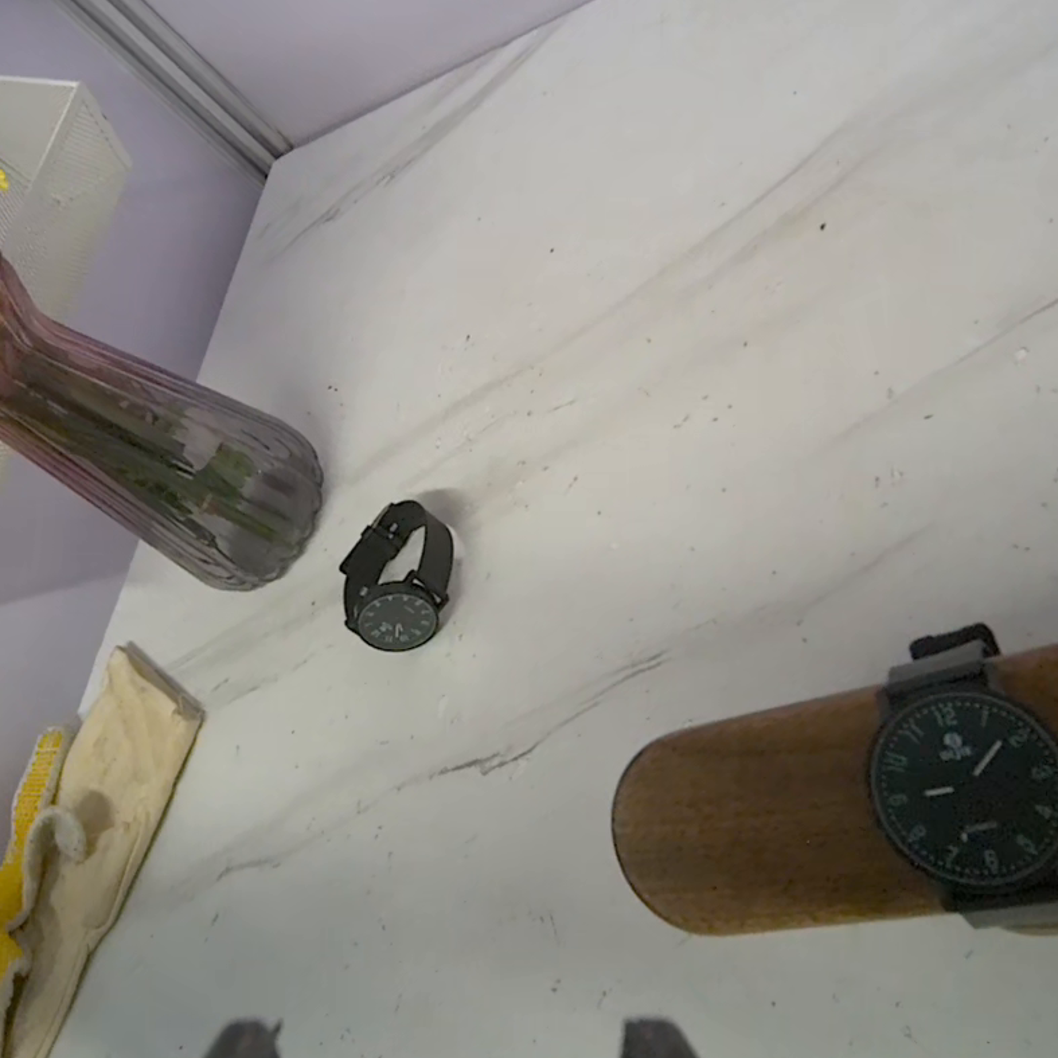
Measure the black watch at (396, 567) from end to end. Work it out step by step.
Real span ≈ 7.2 cm
Opposite edges: (385, 649), (406, 500)
Apparent span = √((406 − 385)² + (649 − 500)²) = 150 px
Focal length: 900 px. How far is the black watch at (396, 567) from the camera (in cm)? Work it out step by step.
Depth = focal length × real span / apparent span = 900 × 7.2 / 150 = 43.2 cm
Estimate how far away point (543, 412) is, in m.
0.45
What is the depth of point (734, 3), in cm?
46.9
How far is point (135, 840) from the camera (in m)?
0.53
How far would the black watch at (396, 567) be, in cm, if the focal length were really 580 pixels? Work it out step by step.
Depth = focal length × real span / apparent span = 580 × 7.2 / 150 = 27.8 cm
